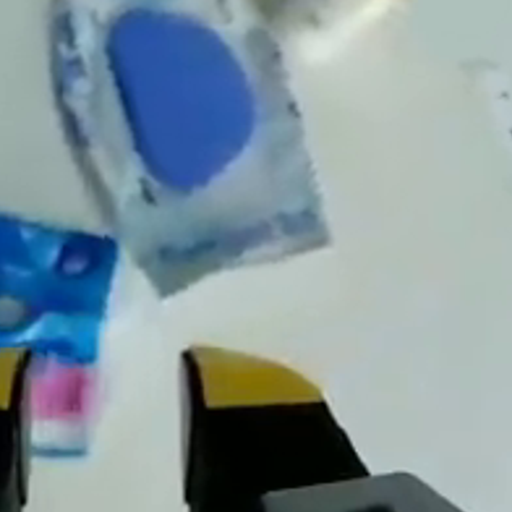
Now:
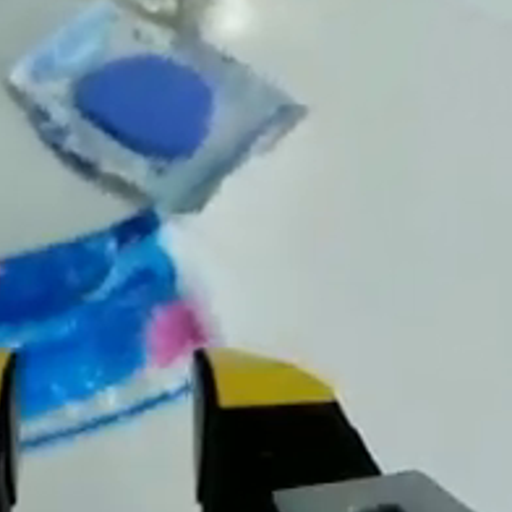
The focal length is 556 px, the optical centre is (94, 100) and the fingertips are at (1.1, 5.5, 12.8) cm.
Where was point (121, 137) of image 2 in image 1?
[132, 117]
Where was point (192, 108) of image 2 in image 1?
[222, 130]
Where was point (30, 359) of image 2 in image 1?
out of view
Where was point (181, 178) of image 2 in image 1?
[163, 222]
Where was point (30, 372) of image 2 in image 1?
out of view
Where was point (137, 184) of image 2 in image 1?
[115, 195]
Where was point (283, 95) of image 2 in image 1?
[315, 195]
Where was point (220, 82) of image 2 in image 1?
[268, 119]
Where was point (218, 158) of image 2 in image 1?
[215, 225]
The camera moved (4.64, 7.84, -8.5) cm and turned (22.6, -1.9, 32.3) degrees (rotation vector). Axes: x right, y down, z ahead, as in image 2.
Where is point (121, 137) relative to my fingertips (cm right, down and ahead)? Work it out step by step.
Same point in image 1: (132, 117)
Lens distortion: small
Corrected for the turn = (132, 117) rotated by (-22.6, 1.9, -32.3) degrees = (222, 307)
Disparity in y = 307 - 137 = 170 px
Pixels from centre = 307 - 100 = 207 px
Depth = (focal length * move down - pixels from centre * move ahead) / disparity = (556 * 7.84 - 207 * (-8.5)) / 170 = (4359.04 - (-1759.5)) / 170 = 6118.54 / 170 = 36.0 cm
Right of the camera = (x - centre x) * depth / focal length = (121 - 94) * 36.0 / 556 = 1.7 cm
Down from the camera = (y - centre y) * depth / focal length = (137 - 100) * 36.0 / 556 = 2.4 cm
From the fingertips = (right, down, depth) - fingertips = (1.7, 2.4, 36.0) - (1.1, 5.5, 12.8) = (0.6, -3.1, 23.2) cm
Would the fingertips close on that exact spot? no
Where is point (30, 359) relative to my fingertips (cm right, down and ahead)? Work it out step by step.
Same point in image 1: out of view, so can't triangulate
Depth ~ 23.8 cm
Right of the camera ~ -3.0 cm
Down from the camera ~ 12.1 cm
From the fingertips = (right, down, depth) - fingertips = (-3.0, 12.1, 23.8) - (1.1, 5.5, 12.8) = (-4.1, 6.6, 11.0) cm
Would the fingertips close on that exact spot? no
